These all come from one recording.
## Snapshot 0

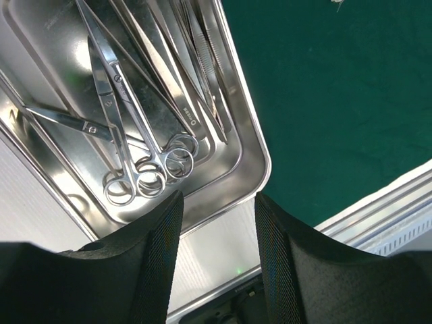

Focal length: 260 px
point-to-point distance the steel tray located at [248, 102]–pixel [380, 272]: 17.4 centimeters
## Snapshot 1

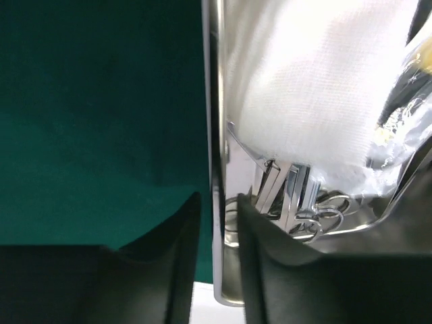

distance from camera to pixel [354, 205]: 19.4 centimeters
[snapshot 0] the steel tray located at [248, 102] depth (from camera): 20.2 centimeters
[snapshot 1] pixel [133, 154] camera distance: 13.6 centimeters
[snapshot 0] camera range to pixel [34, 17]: 17.0 centimeters
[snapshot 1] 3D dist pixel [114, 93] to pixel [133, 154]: 3.4 centimeters
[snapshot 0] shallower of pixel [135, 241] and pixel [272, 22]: pixel [135, 241]
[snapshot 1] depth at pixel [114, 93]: 11.3 centimeters
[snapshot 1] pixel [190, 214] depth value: 11.0 centimeters
